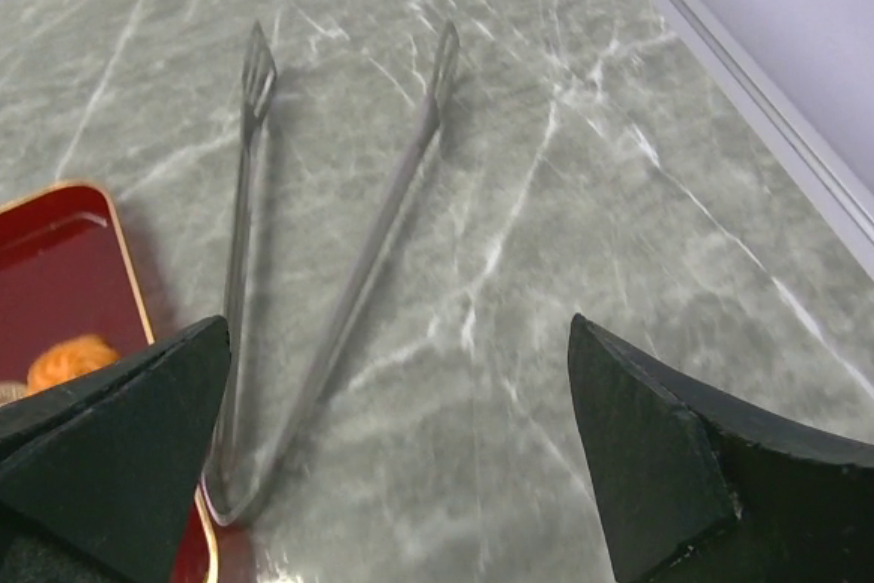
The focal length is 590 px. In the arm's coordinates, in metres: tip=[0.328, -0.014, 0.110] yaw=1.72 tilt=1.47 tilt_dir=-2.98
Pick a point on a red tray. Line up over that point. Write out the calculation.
Red tray: pixel (32, 275)
Going straight down, the gripper lands at: (433, 454)
Error right in the picture ≈ -0.209 m
Error up in the picture ≈ 0.094 m
Picture right, in the arm's axes = (cos(yaw), sin(yaw)) = (cos(1.72), sin(1.72)) = (-0.149, 0.989)
Picture up, in the arm's axes = (-sin(yaw), cos(yaw)) = (-0.989, -0.149)
Move = error right × picture right + error up × picture up = -0.209 × (-0.149, 0.989) + 0.094 × (-0.989, -0.149) = (-0.062, -0.221) m
Goal = tip + move = (0.328, -0.014) + (-0.062, -0.221) = (0.266, -0.235) m
Length of the move = √((-0.062)² + (-0.221)²) = 0.230 m
Lined up to begin with (within 0.02 m)? 0.230 ≥ 0.02, so no
